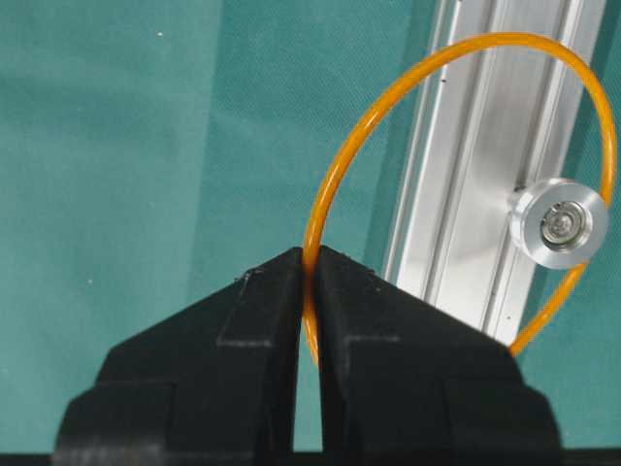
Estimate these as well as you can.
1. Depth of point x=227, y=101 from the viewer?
0.276 m
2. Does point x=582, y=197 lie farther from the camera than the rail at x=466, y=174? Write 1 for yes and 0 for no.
0
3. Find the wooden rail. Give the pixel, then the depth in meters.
I'd need a view that shows the wooden rail, and this one doesn't.
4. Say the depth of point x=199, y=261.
0.295 m
